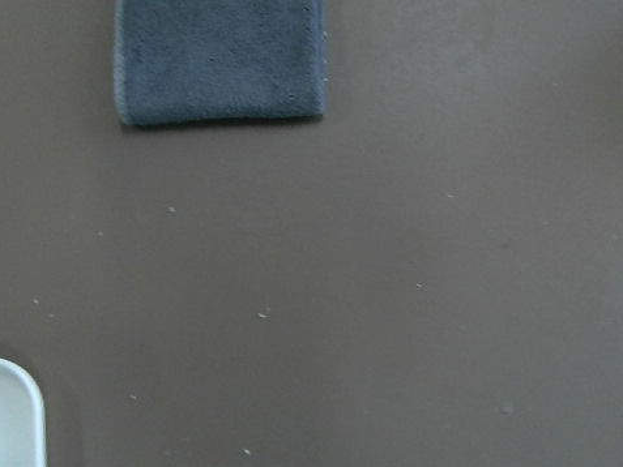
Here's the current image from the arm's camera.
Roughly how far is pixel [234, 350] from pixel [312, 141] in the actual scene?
Approx. 0.132m.
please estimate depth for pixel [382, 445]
Approx. 0.334m.
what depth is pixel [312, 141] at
Approx. 0.366m.
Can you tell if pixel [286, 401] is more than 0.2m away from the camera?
Yes.
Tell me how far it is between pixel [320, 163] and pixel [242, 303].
Approx. 0.095m.
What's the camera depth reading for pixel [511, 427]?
Approx. 0.328m.
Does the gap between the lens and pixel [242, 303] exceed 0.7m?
No.
